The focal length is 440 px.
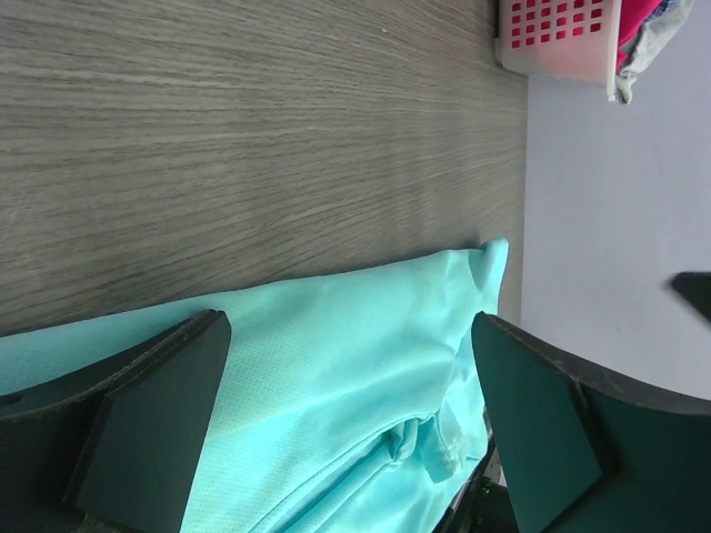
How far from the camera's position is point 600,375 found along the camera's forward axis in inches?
3.51

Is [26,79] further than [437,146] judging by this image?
No

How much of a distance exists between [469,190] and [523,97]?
247 mm

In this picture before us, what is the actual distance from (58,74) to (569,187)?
2.109 feet

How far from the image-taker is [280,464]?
7.10 inches

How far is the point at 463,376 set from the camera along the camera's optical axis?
1.020ft

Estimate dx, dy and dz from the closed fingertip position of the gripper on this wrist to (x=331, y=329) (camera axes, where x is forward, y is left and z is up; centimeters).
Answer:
(4.6, 0.8, -0.9)

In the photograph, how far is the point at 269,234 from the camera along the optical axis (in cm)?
17.4

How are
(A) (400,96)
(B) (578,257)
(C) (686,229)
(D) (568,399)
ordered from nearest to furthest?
1. (D) (568,399)
2. (A) (400,96)
3. (C) (686,229)
4. (B) (578,257)

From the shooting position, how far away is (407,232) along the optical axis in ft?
0.94

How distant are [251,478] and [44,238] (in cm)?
11.3

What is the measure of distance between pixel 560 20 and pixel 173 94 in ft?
1.23

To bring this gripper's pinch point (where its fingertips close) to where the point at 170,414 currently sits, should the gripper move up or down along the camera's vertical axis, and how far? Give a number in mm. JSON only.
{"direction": "down", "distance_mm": 18}

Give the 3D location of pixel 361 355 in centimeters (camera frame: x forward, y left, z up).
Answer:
(21.7, -0.3, -4.3)

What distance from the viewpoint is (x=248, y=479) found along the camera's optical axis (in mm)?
166

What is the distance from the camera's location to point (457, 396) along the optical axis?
304 millimetres

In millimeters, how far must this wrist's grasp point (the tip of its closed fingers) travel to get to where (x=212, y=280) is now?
49

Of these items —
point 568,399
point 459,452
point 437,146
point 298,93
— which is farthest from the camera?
point 437,146

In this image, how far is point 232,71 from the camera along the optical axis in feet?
0.50

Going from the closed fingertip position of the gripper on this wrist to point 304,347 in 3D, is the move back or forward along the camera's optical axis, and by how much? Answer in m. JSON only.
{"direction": "forward", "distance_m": 0.031}

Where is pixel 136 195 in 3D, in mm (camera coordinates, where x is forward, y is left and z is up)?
(125, 64, 21)

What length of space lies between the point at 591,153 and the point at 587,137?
0.02m

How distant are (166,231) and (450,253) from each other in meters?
0.22

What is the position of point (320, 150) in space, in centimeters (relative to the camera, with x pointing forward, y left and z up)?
(19.9, 1.6, 5.4)

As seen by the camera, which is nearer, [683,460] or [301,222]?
[683,460]

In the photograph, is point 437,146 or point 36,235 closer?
point 36,235

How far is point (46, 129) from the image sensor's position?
10.4cm
